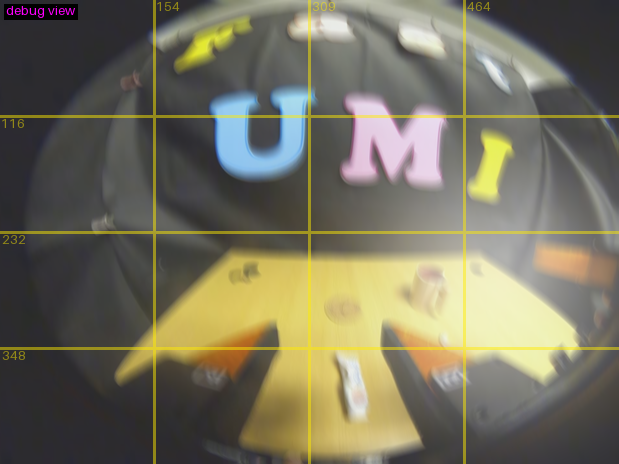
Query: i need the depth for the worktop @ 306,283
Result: 58.0 centimeters
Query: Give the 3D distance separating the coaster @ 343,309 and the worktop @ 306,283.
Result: 15.5 centimeters
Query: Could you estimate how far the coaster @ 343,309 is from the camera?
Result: 46.1 centimeters
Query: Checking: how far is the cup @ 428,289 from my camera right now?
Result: 42.2 centimeters
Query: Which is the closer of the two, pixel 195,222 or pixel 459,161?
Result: pixel 459,161
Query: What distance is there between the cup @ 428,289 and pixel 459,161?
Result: 52.6 centimeters
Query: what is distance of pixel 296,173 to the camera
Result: 62.6 centimeters
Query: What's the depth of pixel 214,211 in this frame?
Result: 68.9 centimeters
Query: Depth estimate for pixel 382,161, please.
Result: 58.3 centimeters
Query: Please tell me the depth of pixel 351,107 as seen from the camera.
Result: 51.9 centimeters
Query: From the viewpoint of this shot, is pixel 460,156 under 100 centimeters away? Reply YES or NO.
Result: YES
